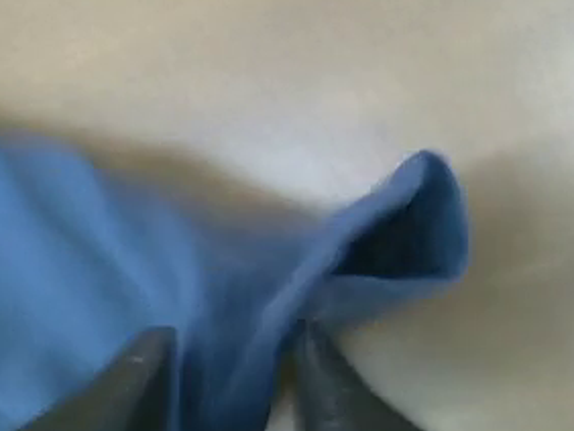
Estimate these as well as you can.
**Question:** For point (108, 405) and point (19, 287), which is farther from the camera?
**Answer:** Point (19, 287)

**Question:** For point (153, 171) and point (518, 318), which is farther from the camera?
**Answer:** Point (153, 171)

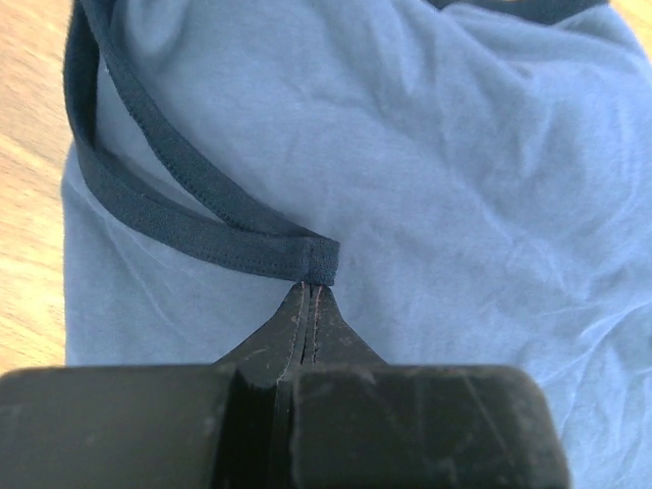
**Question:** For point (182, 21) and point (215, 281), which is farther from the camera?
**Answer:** Point (215, 281)

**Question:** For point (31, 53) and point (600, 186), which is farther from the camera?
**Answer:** Point (600, 186)

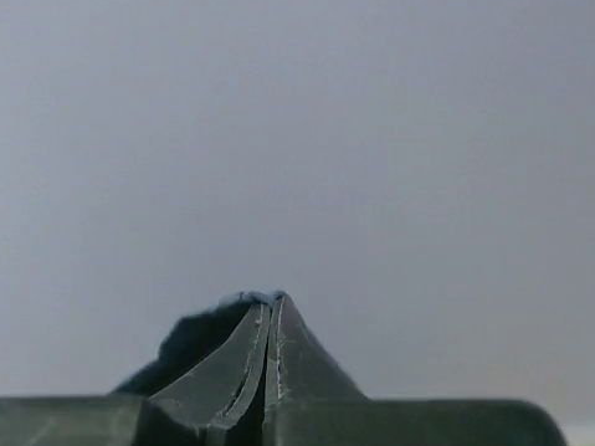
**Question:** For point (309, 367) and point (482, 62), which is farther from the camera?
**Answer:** Point (482, 62)

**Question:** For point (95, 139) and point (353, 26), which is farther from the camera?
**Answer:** Point (95, 139)

